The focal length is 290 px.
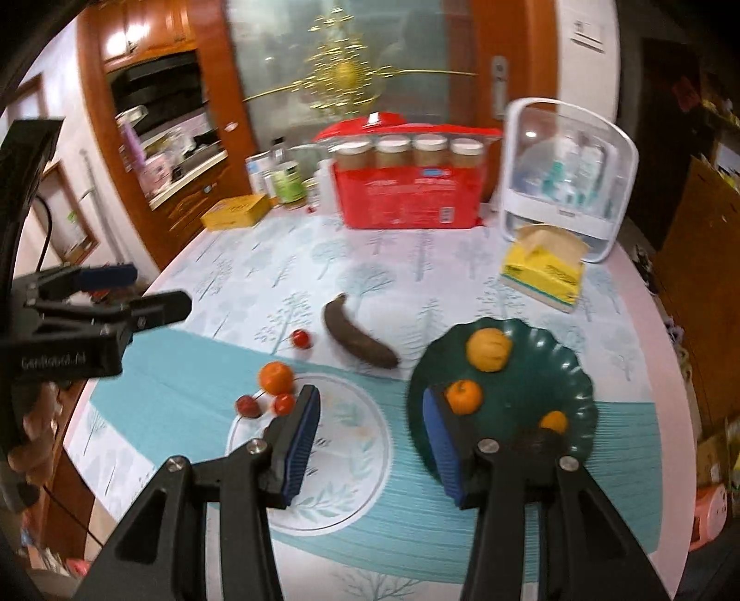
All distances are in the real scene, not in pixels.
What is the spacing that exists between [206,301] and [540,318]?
0.58m

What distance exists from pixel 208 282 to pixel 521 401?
583mm

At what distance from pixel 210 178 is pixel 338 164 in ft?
4.70

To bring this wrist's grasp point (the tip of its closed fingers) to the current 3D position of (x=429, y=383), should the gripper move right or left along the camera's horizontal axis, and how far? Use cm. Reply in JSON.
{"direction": "right", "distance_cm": 6.5}

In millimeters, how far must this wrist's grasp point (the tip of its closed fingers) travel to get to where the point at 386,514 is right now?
191

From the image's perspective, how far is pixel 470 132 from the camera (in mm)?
384

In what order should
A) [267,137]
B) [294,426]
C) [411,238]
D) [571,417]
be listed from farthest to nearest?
1. [267,137]
2. [411,238]
3. [571,417]
4. [294,426]

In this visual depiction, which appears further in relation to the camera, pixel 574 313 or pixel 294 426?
pixel 574 313

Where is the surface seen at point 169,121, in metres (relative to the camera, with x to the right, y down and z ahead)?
(-1.472, -1.440, 1.281)

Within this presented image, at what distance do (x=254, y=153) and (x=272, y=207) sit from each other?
0.18 meters

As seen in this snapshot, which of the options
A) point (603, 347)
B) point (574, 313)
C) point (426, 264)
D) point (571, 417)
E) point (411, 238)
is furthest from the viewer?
point (411, 238)

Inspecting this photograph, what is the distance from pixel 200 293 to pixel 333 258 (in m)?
0.28

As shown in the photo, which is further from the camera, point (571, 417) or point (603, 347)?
point (603, 347)

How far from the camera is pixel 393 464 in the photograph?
0.27 metres

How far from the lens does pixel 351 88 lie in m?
0.49

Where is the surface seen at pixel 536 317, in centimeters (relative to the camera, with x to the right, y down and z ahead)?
(24.7, -0.1, 37.1)

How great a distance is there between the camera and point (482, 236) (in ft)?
1.69

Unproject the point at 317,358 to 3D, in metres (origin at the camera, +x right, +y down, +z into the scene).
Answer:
(-0.072, 0.054, 0.367)

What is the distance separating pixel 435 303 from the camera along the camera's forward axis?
41.1 centimetres

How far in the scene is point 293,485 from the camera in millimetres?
68

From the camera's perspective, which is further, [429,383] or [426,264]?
[426,264]

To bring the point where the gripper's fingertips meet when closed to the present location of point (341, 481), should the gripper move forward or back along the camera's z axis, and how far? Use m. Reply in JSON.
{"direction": "forward", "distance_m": 0.131}

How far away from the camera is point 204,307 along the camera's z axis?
0.46 meters

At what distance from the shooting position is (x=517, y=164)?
0.38 meters

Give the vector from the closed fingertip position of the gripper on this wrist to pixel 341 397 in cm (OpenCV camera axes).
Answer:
(-3.7, 5.8, 19.8)

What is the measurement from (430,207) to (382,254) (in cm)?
13.1

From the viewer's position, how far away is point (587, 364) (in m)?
0.31
